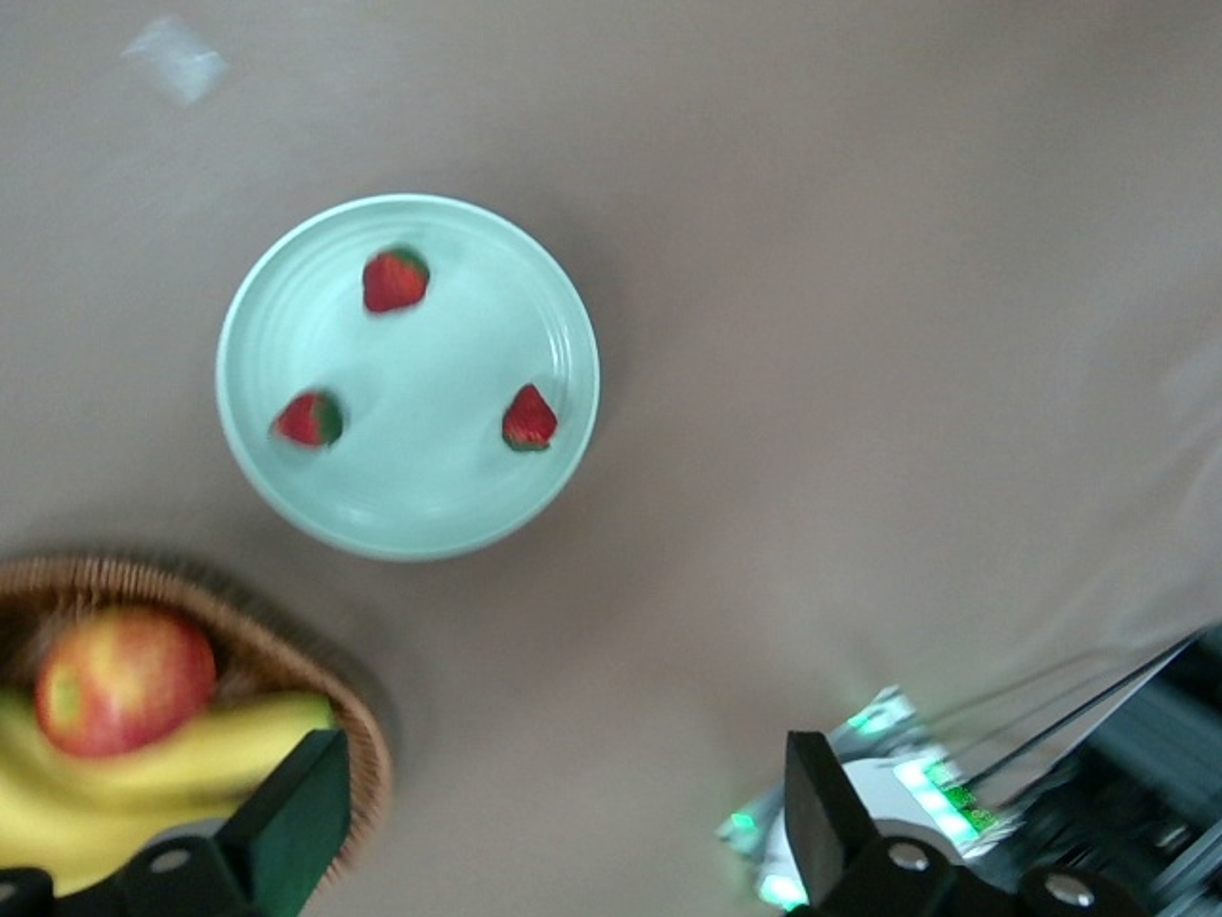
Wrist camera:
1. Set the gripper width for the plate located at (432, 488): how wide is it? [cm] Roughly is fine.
about 20 centimeters
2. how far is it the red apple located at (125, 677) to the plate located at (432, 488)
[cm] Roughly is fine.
about 18 centimeters
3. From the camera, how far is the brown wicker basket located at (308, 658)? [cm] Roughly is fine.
about 43 centimeters
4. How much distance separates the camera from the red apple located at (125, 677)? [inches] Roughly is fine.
about 14 inches
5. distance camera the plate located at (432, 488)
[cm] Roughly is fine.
about 44 centimeters
